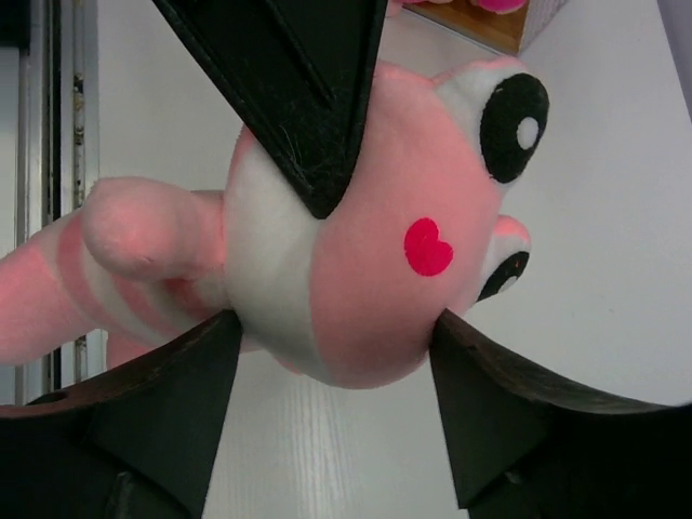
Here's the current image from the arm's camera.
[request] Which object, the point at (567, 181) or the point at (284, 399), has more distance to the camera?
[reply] point at (567, 181)
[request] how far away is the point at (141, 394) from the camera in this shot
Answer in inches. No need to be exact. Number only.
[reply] 3
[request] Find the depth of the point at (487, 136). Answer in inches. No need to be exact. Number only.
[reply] 5
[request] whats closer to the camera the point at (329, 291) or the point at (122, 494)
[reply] point at (122, 494)
